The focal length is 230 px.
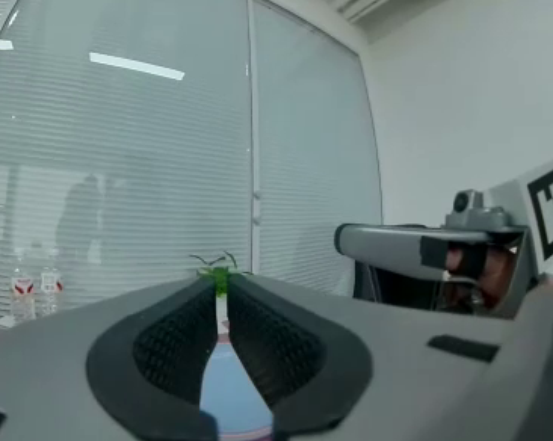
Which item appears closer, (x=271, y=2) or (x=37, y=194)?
(x=37, y=194)

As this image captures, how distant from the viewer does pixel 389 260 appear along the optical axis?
0.154 meters

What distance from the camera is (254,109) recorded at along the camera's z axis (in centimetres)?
93.9

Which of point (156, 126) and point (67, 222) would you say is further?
point (156, 126)

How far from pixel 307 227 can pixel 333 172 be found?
36.8 centimetres

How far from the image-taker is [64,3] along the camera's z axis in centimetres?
35.8

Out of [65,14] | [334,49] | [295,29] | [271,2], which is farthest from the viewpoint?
[334,49]

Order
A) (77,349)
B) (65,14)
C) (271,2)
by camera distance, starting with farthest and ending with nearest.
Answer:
(271,2) → (65,14) → (77,349)

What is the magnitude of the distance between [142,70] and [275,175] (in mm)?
713

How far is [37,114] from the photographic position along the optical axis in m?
0.407

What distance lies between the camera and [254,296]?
3.70 inches

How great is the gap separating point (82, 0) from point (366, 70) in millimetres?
2011

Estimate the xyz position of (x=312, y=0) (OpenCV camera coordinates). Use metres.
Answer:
(0.375, -1.624, 1.269)

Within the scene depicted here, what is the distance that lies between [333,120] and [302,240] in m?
0.754

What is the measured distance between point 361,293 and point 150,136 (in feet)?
4.263

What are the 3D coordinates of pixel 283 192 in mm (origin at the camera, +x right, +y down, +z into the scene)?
(33, -126, 1051)

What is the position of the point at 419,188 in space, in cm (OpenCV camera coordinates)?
(101.0, -18.8, 154.3)

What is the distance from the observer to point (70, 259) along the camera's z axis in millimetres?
535

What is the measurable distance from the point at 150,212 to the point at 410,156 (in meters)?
1.726

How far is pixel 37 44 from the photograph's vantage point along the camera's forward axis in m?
0.344

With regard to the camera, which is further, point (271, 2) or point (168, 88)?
point (271, 2)

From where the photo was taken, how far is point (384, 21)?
64.71 inches

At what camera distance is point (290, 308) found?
0.084 m
